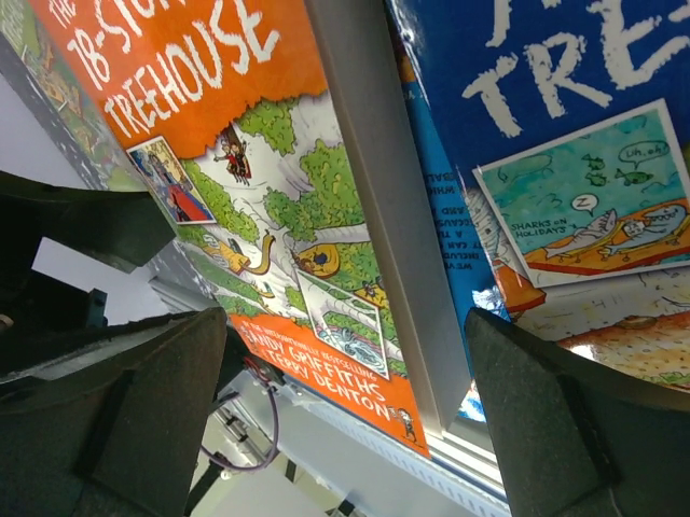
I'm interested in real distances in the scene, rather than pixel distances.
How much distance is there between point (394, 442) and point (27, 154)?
2.221ft

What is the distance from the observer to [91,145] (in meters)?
0.309

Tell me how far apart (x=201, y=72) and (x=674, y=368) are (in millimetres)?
149

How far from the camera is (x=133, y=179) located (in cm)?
28.4

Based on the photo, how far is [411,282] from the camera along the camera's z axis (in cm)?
13.1

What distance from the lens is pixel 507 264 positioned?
112 mm

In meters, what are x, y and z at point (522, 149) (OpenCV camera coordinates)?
(0.037, -0.025, 0.091)

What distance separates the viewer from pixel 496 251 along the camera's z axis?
11.1cm

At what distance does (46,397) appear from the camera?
0.239 ft

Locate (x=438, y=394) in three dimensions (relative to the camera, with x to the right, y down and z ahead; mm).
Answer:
(33, 50, 158)

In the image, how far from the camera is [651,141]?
0.078 m

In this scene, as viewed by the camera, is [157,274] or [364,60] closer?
[364,60]

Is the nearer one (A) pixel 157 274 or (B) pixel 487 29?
(B) pixel 487 29

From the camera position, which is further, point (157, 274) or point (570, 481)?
point (157, 274)

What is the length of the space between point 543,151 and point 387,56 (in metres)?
0.043

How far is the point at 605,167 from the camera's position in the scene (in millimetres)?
85

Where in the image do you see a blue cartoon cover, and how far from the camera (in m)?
(561,129), 0.085 m

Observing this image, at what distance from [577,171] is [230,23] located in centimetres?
8.6
